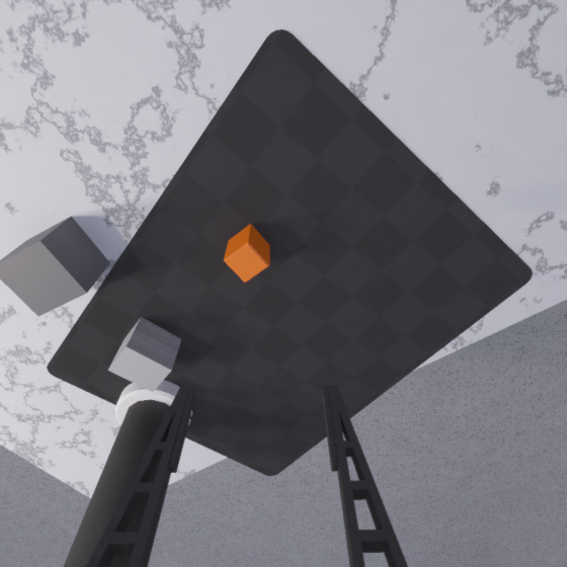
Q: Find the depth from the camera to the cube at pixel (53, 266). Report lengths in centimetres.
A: 32.2 centimetres
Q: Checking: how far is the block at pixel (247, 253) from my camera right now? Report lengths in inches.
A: 13.0 inches
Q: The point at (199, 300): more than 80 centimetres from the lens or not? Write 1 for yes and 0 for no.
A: 0
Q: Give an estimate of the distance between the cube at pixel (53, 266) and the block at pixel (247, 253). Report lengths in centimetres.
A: 16.2 centimetres
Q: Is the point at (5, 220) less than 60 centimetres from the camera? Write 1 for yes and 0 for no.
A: 1
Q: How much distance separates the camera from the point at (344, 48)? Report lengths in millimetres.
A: 294 millimetres
